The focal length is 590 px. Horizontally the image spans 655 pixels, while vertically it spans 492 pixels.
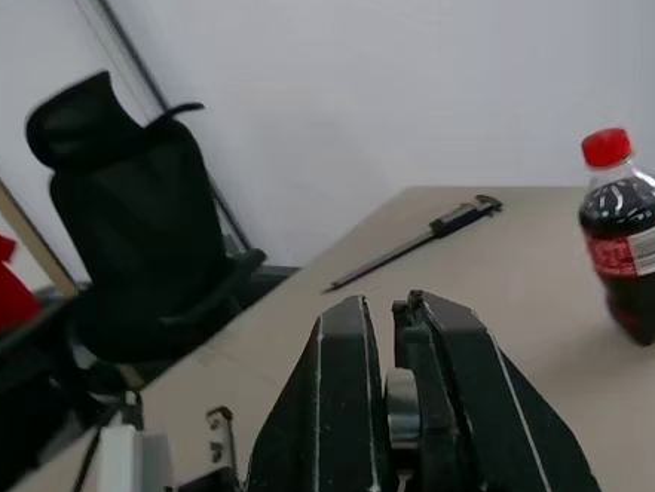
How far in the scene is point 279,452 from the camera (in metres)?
0.065

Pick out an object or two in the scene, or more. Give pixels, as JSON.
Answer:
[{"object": "black office chair", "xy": [141, 217]}]

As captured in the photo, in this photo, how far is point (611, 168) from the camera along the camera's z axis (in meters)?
0.364

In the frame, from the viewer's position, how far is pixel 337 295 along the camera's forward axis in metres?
0.692

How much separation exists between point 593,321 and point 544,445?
0.424m

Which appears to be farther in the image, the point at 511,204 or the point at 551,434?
the point at 511,204

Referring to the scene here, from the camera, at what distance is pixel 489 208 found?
0.679 meters

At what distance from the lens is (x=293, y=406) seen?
7.0 centimetres

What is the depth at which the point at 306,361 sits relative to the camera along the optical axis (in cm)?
7.6

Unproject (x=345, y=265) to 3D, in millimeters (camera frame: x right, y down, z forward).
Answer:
(24, 25, 752)

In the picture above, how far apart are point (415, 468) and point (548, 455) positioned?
0.015 meters

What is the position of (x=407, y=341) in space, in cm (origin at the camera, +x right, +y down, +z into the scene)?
(1.1, 1.3, 7.9)

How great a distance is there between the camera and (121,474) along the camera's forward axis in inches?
10.08

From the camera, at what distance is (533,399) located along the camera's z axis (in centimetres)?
6.9

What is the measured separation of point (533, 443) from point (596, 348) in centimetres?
40.1

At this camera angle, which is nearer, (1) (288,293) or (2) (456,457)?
(2) (456,457)

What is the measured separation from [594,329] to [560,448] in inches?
16.38
